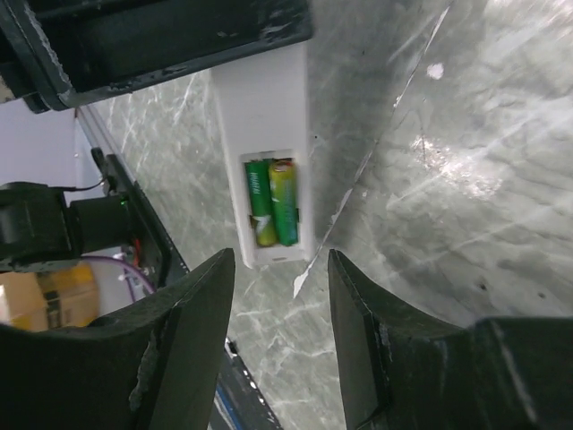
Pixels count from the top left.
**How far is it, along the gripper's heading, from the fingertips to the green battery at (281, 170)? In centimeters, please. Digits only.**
2.7

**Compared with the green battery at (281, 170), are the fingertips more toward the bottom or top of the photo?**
bottom

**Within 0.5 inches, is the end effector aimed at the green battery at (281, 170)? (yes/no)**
no

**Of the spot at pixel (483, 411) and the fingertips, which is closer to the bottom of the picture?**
the spot at pixel (483, 411)

